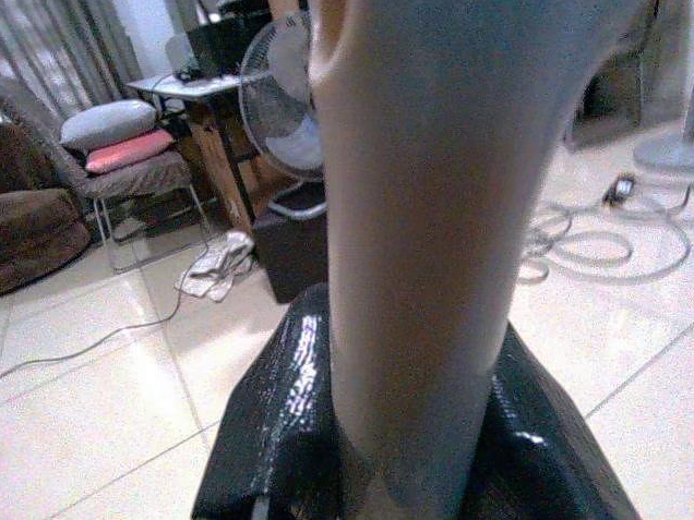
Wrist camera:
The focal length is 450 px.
Input: What's the depth of the spot at 183,379 in this frame?
Options: 29.2 in | 115.5 in | 46.1 in | 73.0 in
Output: 46.1 in
Input: Estimate the camera's range to the spot at 289,37.
Options: 12.2 in | 42.7 in | 22.8 in
Output: 42.7 in
Input: how much deeper in the frame is the spot at 123,456 than the spot at 481,418
Options: 14.4 in | 9.0 in | 37.3 in | 23.2 in
Output: 37.3 in
Input: The spot at 184,381 or the spot at 275,347, farther from camera?
Options: the spot at 275,347 | the spot at 184,381
Output: the spot at 184,381
Input: Guess how far the spot at 237,269 is from the lens.
Options: 32.1 in | 60.7 in | 17.0 in
Output: 60.7 in
Input: What is the true 3D distance from the spot at 183,379 to the spot at 275,347?
Options: 79.7 in | 133.1 in | 28.6 in | 47.7 in
Output: 47.7 in
